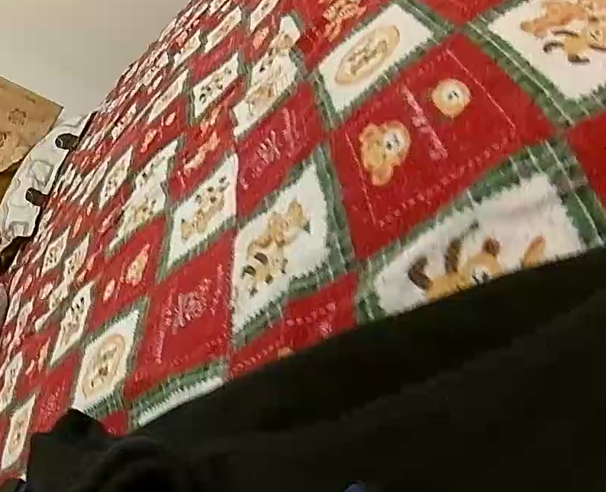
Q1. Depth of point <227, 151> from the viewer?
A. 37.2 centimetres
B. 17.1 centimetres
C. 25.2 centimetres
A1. A. 37.2 centimetres

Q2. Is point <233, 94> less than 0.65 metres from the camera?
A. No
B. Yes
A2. B. Yes

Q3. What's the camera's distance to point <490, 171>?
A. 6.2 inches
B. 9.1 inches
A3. A. 6.2 inches

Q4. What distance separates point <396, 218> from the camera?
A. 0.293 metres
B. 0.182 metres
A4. B. 0.182 metres

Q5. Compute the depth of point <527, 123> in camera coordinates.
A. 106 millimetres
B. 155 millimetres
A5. B. 155 millimetres

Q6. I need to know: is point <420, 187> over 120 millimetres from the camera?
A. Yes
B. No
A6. A. Yes

